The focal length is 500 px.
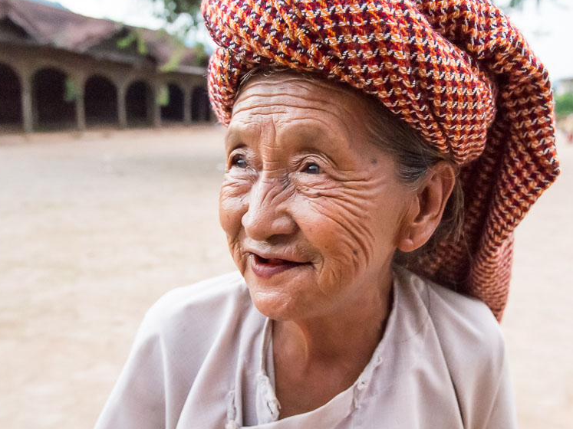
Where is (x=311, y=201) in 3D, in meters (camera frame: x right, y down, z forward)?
(0.06, -0.03, 1.07)

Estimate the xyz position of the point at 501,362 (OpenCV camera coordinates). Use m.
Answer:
(0.60, 0.41, 1.38)

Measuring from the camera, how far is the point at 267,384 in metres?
1.26

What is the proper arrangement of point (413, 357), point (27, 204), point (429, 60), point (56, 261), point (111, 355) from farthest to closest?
point (27, 204), point (56, 261), point (111, 355), point (413, 357), point (429, 60)

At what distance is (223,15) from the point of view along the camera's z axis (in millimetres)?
1095

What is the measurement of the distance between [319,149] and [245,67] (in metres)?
0.28

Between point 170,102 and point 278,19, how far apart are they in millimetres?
28989

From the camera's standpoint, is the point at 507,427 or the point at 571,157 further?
the point at 571,157

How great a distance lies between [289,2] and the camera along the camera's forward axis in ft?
3.18

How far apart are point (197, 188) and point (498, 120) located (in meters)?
8.69

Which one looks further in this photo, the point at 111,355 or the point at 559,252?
the point at 559,252

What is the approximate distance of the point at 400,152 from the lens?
114cm

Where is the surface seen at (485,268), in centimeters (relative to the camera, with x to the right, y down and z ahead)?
(58, 16, 144)

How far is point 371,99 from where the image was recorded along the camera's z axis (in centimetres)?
108

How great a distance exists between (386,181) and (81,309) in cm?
346

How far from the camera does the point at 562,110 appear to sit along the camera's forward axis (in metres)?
48.3

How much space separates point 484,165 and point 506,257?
32cm

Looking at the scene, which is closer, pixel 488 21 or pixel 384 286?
pixel 488 21

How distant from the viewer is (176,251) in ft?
17.7

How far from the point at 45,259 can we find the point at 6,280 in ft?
1.98

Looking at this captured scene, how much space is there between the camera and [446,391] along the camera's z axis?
1.29 meters

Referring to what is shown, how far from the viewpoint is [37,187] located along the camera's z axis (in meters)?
9.16

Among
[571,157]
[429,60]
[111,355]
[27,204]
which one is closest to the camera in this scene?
[429,60]
